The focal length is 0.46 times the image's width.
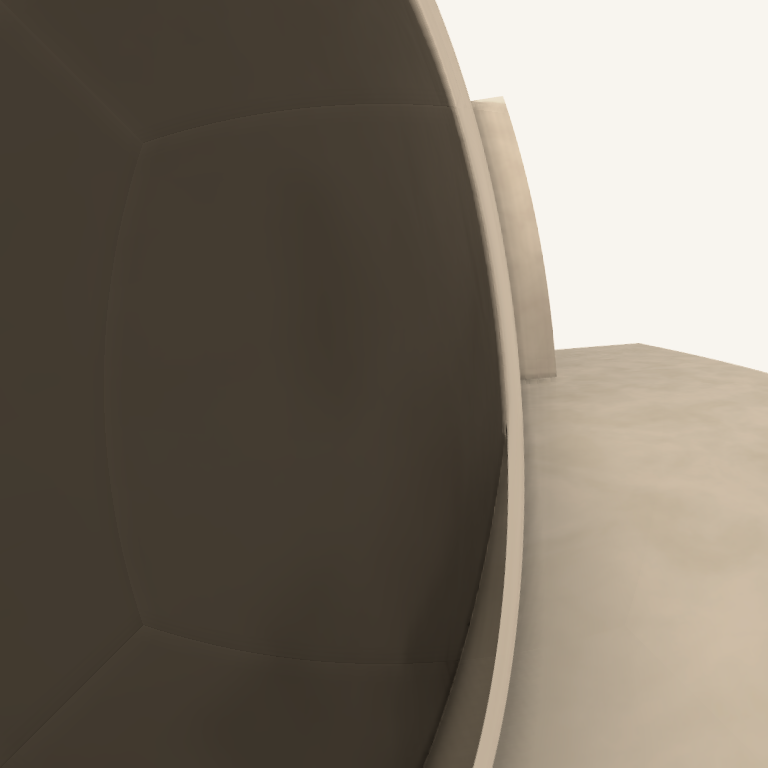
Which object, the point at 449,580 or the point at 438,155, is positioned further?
the point at 438,155

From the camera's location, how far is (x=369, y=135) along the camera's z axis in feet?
0.744

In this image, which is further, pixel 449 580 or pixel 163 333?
pixel 449 580

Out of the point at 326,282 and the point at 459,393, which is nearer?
the point at 326,282

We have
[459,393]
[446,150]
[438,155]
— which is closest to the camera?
[459,393]

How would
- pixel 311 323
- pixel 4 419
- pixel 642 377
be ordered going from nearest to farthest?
pixel 4 419 → pixel 311 323 → pixel 642 377

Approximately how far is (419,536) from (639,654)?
1.451 ft

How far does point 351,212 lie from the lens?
190 mm

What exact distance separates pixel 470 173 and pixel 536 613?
1.533m

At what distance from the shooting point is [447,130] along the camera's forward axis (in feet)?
2.492

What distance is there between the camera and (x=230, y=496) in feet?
0.316

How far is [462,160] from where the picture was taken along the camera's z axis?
1027mm

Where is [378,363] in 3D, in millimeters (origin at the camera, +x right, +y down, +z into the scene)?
(-3, -12, 211)

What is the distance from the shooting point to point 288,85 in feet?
0.422

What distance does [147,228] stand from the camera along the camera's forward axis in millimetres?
72

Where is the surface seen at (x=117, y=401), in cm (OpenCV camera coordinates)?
(-6.1, 0.4, 6.5)

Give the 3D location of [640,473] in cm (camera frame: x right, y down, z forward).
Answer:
(77.1, 26.9, 85.6)

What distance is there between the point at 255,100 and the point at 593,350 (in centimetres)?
510.1

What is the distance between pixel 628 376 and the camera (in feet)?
7.392

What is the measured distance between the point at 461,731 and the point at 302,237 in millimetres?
534

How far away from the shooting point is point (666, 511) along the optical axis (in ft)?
2.085

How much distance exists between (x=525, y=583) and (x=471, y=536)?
0.201m

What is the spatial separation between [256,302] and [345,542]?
0.114 metres
